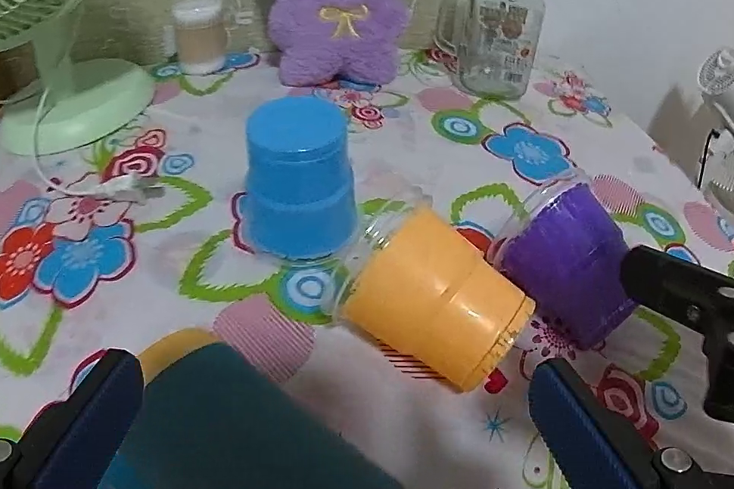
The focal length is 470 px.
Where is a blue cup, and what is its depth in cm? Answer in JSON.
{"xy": [297, 185], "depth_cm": 23.7}
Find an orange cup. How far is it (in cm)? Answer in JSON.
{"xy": [434, 298], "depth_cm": 19.1}
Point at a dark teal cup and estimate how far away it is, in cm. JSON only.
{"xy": [252, 471], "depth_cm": 13.5}
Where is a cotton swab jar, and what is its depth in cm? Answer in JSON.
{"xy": [199, 33], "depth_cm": 44.2}
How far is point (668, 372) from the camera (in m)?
0.21
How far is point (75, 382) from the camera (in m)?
0.21
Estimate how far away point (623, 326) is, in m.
0.24
